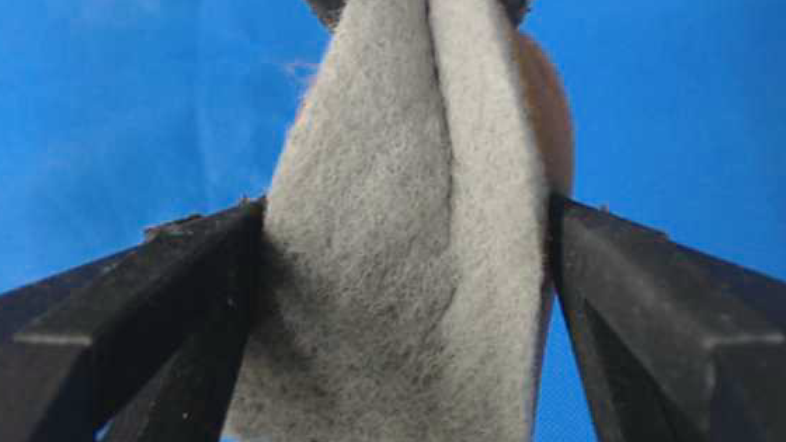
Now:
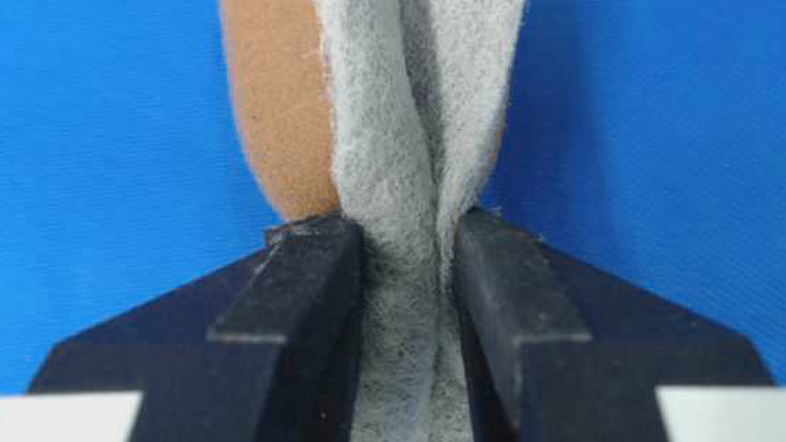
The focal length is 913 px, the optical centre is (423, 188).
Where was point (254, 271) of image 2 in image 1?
on the gripper
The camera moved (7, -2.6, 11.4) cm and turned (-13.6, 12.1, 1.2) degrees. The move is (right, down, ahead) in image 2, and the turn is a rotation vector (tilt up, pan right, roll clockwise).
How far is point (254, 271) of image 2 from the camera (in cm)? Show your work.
Match in image 1: it moves with the camera, so can't triangulate
Depth by eye ≈ 10.9 cm
